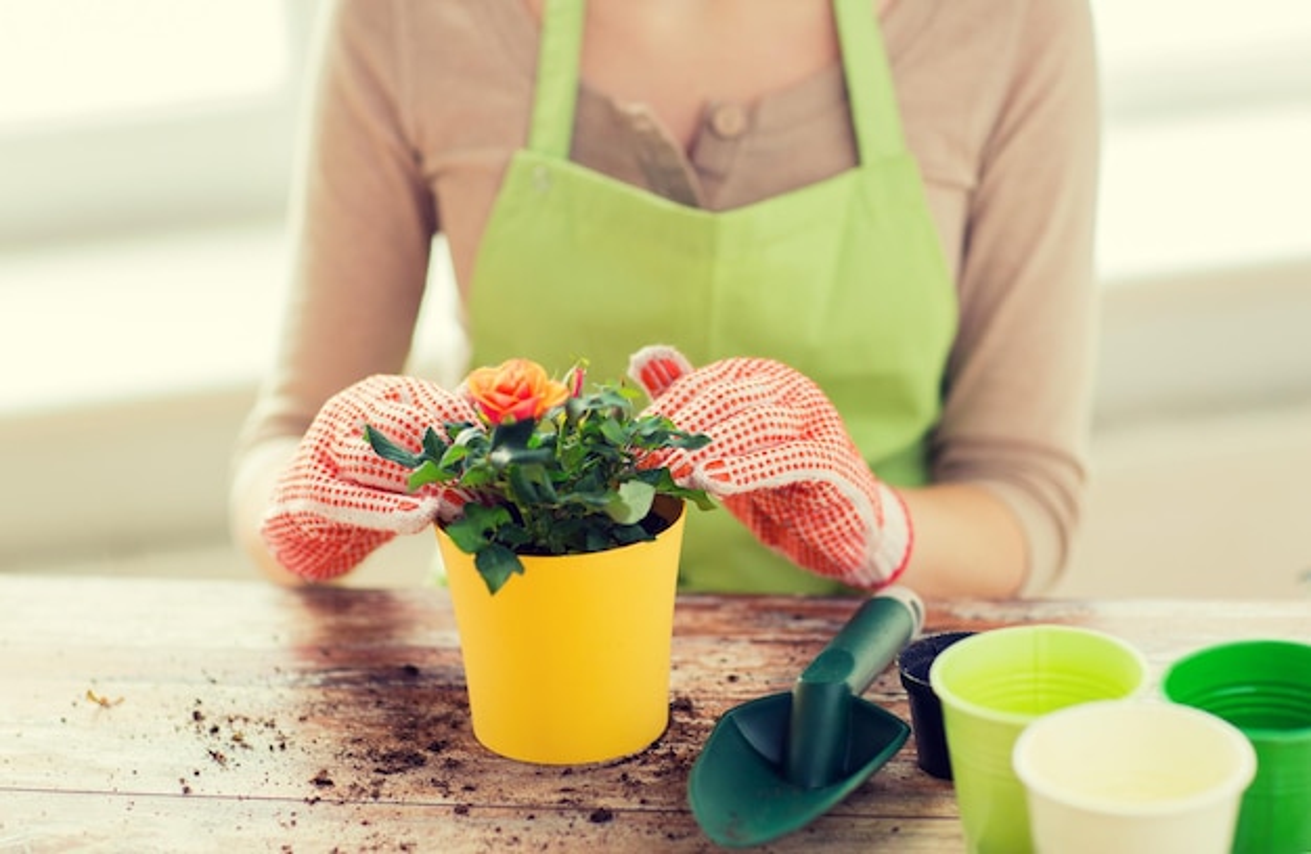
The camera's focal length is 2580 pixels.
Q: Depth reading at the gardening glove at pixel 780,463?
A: 1.27 m
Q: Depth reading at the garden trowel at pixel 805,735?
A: 1.19 m
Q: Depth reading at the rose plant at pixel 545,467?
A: 1.16 m
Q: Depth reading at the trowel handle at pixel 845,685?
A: 1.20 m
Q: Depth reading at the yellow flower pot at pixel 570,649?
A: 1.22 m
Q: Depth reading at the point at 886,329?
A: 1.62 m
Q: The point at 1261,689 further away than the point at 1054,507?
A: No
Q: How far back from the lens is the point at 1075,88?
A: 1.61 m
